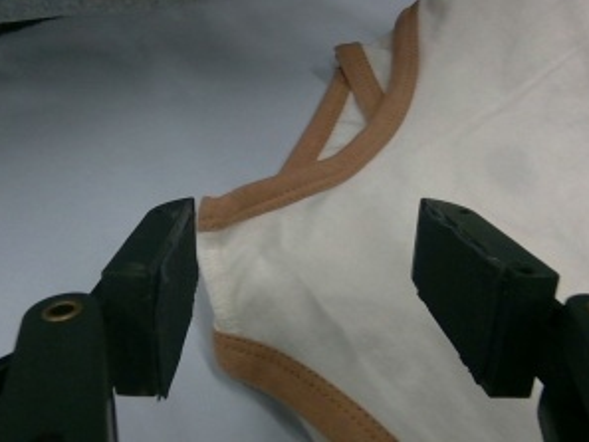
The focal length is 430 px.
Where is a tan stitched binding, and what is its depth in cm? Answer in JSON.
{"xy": [252, 363], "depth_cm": 13.3}
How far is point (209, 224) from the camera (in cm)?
16.1
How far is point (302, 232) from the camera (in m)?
0.16
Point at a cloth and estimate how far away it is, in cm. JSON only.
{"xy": [510, 111], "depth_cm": 19.9}
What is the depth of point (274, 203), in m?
0.17
